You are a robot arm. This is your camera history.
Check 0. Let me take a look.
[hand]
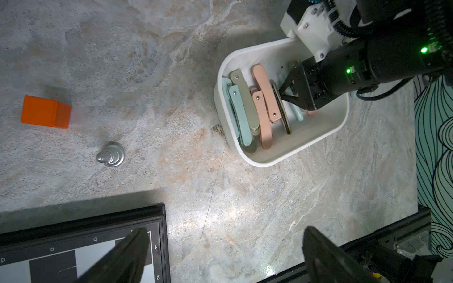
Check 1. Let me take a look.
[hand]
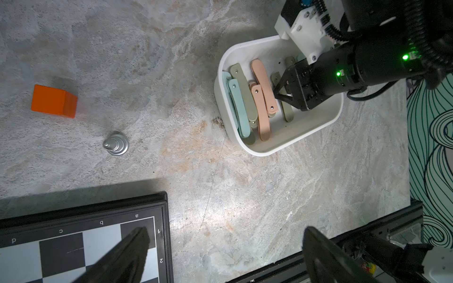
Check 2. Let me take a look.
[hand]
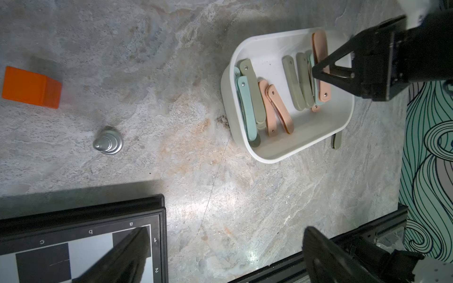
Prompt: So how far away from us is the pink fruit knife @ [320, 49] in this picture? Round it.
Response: 10 inches

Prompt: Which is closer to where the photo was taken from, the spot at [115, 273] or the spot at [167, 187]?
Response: the spot at [115, 273]

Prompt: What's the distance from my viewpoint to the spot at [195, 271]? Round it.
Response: 11 inches

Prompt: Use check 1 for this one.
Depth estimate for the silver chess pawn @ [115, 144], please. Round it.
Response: 8 inches

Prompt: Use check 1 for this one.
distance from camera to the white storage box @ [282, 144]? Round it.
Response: 10 inches

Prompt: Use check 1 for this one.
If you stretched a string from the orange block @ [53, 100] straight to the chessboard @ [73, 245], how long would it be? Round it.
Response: 6 inches

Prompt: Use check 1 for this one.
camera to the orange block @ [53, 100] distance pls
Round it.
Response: 7 inches

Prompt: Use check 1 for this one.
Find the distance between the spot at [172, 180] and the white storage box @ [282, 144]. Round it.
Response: 7 inches

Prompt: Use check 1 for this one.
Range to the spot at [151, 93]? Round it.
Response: 10 inches

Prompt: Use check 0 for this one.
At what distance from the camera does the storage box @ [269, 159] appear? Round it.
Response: 10 inches

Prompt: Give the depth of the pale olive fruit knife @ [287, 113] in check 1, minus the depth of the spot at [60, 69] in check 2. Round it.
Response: 6 inches

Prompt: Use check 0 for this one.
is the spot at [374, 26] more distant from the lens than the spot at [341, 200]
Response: nope

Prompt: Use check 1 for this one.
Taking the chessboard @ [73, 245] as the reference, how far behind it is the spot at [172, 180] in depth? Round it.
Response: 3 inches

